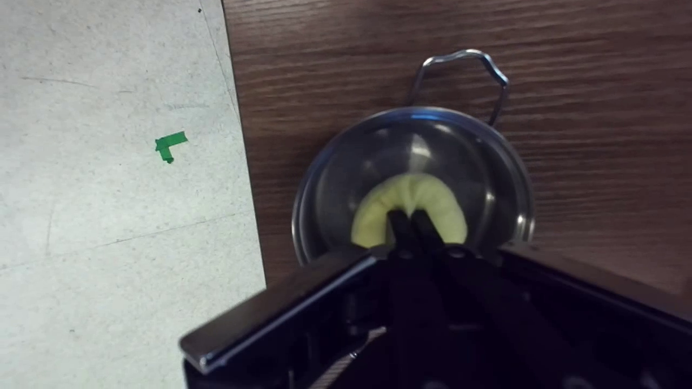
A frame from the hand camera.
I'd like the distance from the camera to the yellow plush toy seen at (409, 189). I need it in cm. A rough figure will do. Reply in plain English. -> The yellow plush toy seen at (409, 189) appears at a camera distance of 16 cm.
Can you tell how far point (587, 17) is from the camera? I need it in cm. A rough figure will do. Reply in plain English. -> The depth at point (587, 17) is 16 cm.
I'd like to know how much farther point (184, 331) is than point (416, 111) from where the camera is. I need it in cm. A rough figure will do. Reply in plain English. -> The additional distance from the camera to point (184, 331), beyond point (416, 111), is 88 cm.
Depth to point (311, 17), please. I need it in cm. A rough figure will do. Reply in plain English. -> The distance between the lens and point (311, 17) is 16 cm.
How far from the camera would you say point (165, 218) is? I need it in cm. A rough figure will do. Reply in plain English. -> The distance between the lens and point (165, 218) is 94 cm.
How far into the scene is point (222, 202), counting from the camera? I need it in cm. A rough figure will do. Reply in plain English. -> The camera sees point (222, 202) at a depth of 92 cm.
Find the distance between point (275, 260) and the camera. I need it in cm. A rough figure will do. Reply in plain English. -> The distance between the lens and point (275, 260) is 20 cm.
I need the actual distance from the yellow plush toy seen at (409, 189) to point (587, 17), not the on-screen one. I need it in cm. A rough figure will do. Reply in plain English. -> distance from the yellow plush toy seen at (409, 189) to point (587, 17) is roughly 10 cm
